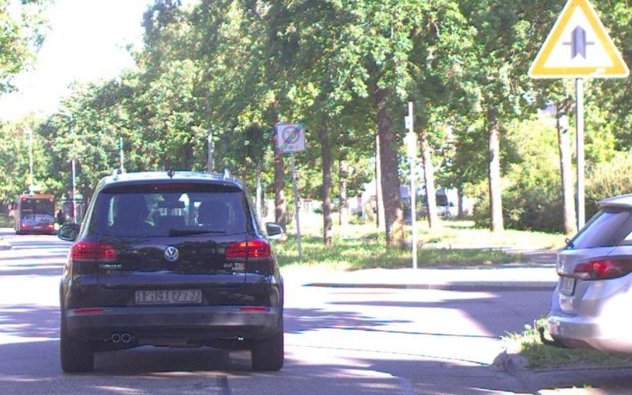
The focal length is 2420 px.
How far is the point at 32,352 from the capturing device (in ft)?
75.3

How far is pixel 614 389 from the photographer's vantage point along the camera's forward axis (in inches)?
706

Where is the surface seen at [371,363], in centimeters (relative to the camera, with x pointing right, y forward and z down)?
(48, 2092, 143)

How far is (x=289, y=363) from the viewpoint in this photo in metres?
19.4

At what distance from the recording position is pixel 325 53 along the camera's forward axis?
160 ft

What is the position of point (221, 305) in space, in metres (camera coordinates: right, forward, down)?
(-0.73, 18.70, 0.83)

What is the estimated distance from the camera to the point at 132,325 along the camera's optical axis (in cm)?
1875

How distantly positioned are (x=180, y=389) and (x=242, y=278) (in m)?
1.10

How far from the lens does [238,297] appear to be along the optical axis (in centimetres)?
1883

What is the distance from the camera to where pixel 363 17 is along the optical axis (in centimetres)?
4781

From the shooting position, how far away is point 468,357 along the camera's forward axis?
71.3 ft

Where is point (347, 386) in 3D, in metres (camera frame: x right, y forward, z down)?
(0.24, 18.67, 1.45)

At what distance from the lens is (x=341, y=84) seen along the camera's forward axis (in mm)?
48667

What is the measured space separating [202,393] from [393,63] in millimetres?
30152
